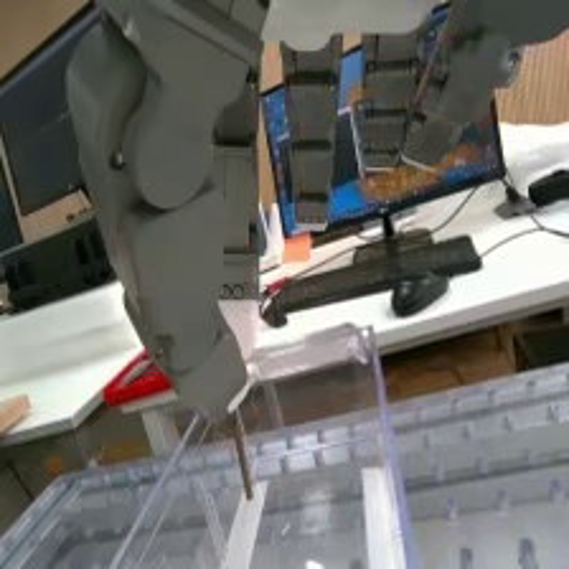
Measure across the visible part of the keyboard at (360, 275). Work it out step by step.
Actual size: about 42.8 cm
Opposite edges: (273, 300), (471, 244)
Size in the image = sqrt((471 - 273)^2 + (300 - 244)^2) = 206 px
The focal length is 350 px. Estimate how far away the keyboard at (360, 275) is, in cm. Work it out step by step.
Distance = focal length * actual size / size in the image = 350 * 42.8 / 206 = 72.7 cm
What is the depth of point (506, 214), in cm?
85.1
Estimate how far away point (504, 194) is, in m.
0.977
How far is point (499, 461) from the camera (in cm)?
19.5
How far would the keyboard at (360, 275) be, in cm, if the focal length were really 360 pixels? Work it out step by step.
Distance = focal length * actual size / size in the image = 360 * 42.8 / 206 = 74.8 cm
